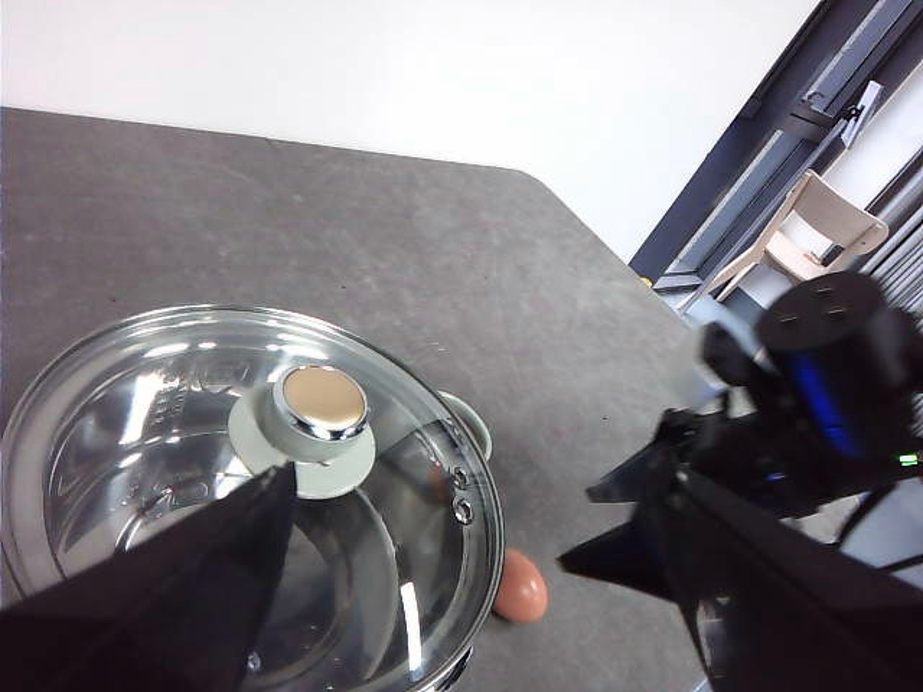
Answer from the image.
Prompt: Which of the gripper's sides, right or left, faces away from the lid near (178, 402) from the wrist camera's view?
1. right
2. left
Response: 1.

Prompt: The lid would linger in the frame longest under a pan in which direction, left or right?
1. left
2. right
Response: 1.

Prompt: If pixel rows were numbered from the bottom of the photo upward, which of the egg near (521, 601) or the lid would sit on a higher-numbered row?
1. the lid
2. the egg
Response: 1.

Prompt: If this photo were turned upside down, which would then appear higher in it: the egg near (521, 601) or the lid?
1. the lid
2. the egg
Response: 2.

